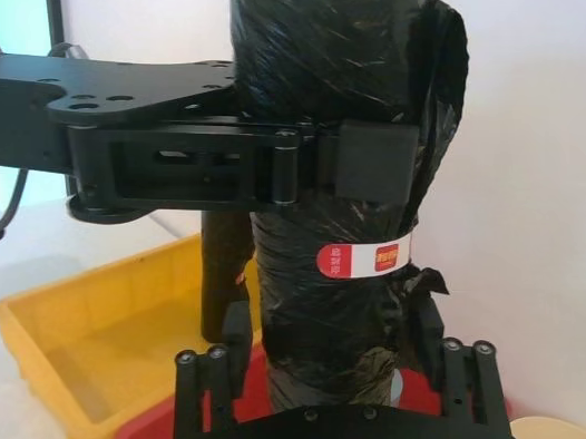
| 3D dist point (119, 246) to the garbage bag located at (333, 85) (inches) | 22.3 |
| the garbage bag located at (333, 85) depth estimate (inches) | 3.9 |
| farther from viewpoint point (152, 271) vs point (144, 10) | point (144, 10) |
